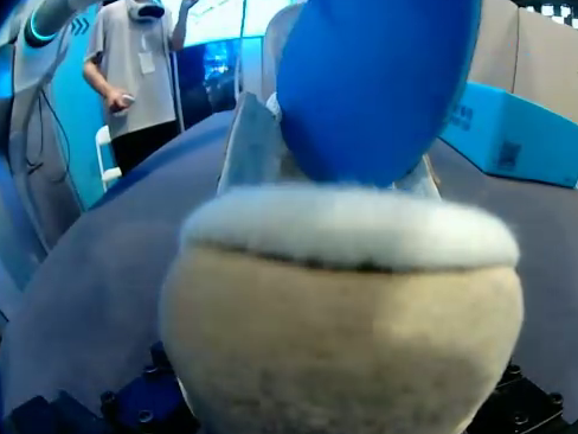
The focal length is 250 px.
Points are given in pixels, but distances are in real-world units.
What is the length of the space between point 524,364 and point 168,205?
1.199 ft

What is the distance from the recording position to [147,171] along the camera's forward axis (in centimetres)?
40.4

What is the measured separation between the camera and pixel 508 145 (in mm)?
263

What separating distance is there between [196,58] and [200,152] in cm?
176.2

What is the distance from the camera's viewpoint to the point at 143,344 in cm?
13.0

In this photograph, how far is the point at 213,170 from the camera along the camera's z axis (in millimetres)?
356

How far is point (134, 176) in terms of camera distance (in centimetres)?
39.7

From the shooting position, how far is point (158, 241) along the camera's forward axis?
0.223 meters

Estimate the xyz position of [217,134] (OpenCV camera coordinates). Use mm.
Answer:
(-173, -192, 550)

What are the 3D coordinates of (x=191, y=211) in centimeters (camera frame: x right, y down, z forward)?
(-10.9, -0.7, 26.2)

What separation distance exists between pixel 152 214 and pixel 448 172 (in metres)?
0.399

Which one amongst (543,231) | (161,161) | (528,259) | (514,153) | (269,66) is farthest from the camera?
(269,66)

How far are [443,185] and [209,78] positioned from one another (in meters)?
2.130

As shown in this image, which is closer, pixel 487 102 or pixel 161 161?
pixel 487 102

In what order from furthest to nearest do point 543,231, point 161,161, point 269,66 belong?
point 269,66 → point 161,161 → point 543,231

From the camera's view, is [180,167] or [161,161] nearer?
[180,167]

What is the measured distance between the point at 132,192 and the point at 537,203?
60.6 centimetres

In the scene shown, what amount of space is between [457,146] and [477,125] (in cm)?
7.7

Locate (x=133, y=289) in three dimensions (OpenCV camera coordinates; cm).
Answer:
(-13.2, 5.6, 17.1)

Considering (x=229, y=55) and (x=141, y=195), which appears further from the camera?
(x=229, y=55)

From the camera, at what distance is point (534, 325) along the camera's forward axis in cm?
9.6

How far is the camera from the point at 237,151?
0.088m

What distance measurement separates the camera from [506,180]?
282mm
